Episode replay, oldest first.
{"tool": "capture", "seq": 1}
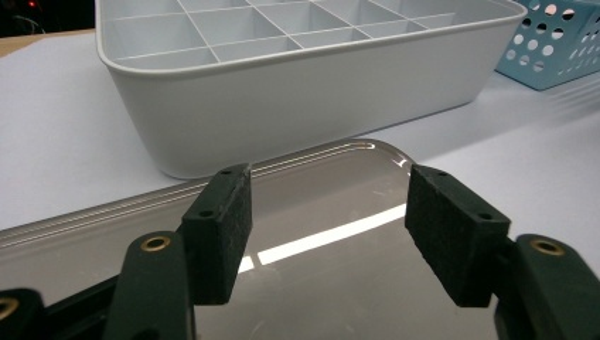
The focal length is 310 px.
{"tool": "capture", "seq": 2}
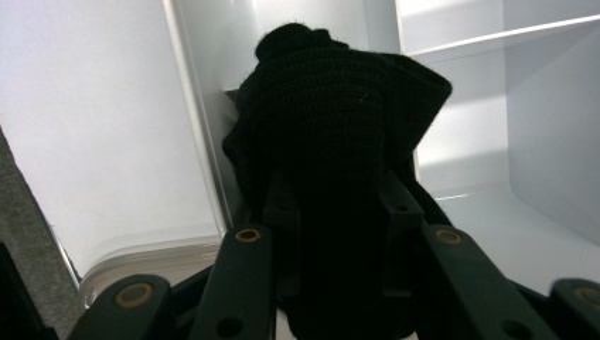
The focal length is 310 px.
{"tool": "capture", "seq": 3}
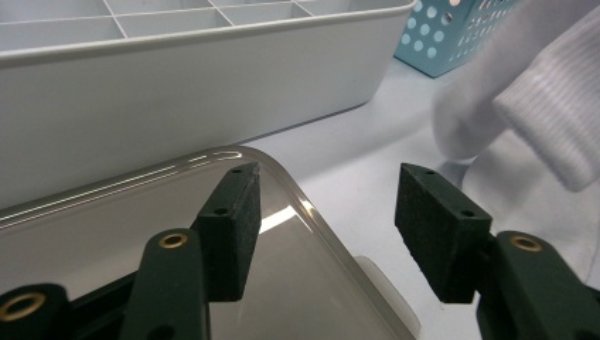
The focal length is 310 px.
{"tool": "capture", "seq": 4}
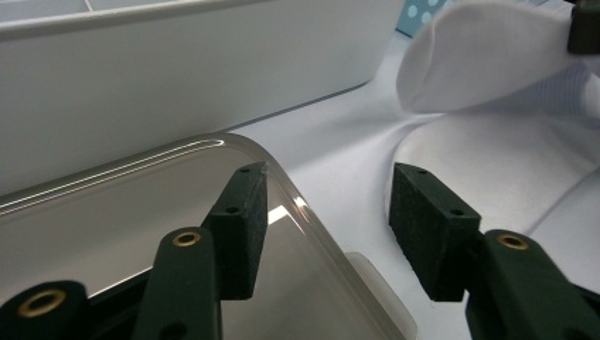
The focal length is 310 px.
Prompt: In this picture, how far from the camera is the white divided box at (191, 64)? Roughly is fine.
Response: Approx. 139 millimeters

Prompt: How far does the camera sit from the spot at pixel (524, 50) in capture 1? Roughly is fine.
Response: Approx. 304 millimeters

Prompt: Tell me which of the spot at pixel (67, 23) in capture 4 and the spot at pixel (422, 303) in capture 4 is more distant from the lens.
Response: The spot at pixel (422, 303) in capture 4

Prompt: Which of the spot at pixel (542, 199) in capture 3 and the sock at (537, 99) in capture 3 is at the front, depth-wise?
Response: The sock at (537, 99) in capture 3

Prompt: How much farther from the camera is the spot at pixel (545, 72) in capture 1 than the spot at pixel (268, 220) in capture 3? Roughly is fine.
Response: 132 millimeters

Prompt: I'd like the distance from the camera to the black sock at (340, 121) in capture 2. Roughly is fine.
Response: Approx. 76 millimeters

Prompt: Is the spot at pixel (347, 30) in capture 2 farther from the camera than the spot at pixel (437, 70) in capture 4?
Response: No

